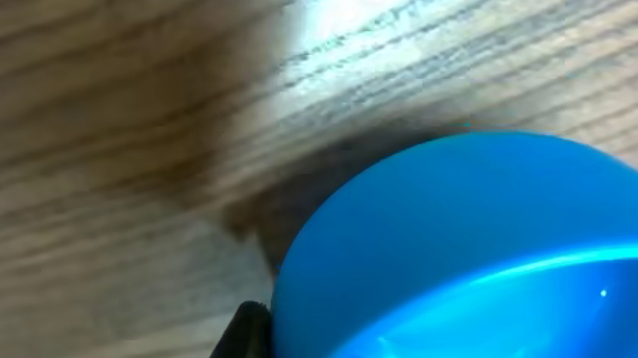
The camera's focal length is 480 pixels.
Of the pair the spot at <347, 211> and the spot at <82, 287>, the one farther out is the spot at <82, 287>.
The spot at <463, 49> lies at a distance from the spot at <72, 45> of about 8.2 cm.
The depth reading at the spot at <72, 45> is 9.3 cm.
